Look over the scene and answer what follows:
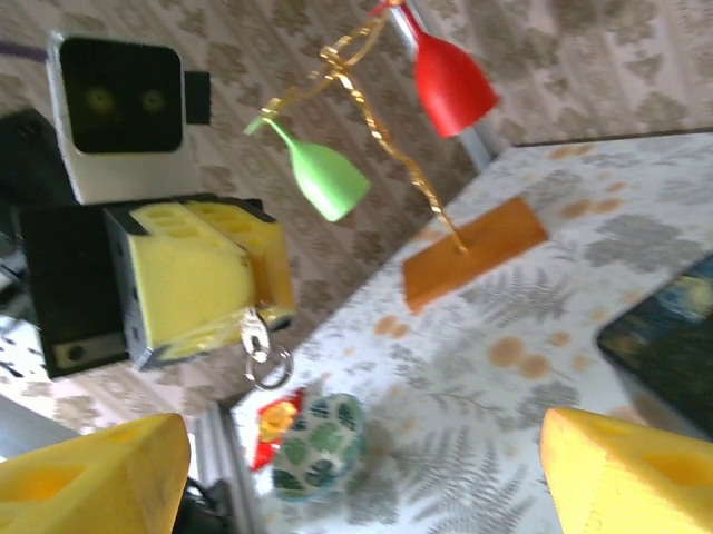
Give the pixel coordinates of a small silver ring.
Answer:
[271, 367]

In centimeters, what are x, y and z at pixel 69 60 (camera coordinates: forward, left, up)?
(14.8, 10.0, 7.1)

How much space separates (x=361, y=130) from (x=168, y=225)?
72.0 cm

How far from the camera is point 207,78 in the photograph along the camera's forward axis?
184mm

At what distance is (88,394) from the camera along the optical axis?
70.7 centimetres

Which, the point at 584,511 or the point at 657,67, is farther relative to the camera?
the point at 657,67

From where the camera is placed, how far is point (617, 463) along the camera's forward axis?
67 mm

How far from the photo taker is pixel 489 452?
389mm

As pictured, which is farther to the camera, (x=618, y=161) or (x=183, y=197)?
(x=618, y=161)

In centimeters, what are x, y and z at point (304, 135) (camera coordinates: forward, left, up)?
(77.6, 9.8, 23.5)

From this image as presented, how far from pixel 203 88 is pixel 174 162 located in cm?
3.4

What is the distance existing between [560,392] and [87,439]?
0.398 m

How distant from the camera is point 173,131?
176mm

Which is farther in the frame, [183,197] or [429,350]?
[429,350]

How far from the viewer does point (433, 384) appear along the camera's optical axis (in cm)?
49.5

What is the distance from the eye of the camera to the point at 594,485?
74mm

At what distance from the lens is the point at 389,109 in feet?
2.722

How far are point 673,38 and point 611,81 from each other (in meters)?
0.100
